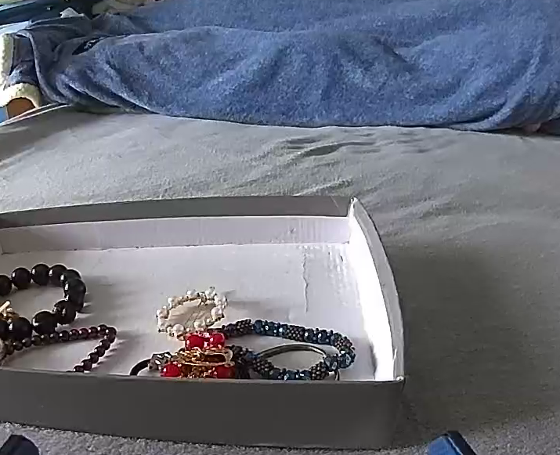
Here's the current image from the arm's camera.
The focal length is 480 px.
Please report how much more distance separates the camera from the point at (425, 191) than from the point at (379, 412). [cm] Relative to the camera, the point at (425, 191) is deeper than the point at (379, 412) by 30.9cm.
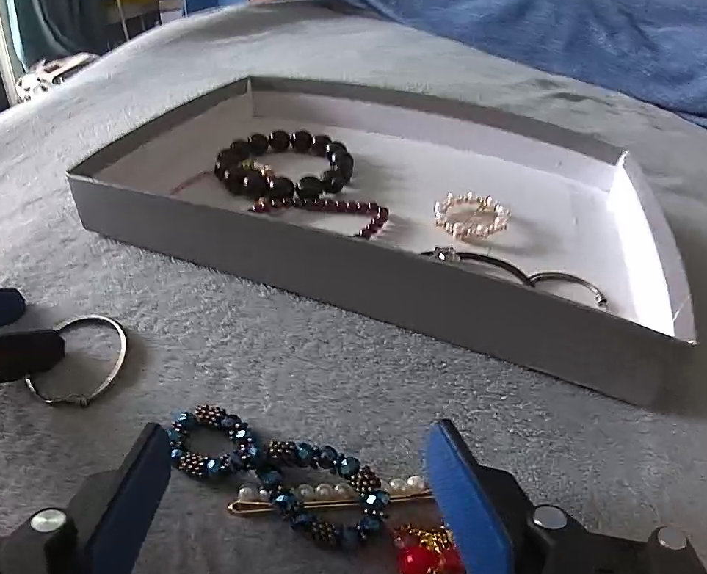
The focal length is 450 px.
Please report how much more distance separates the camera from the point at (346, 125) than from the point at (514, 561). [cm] Relative to the camera, the point at (346, 125) is deeper than the point at (514, 561) by 26.2cm.
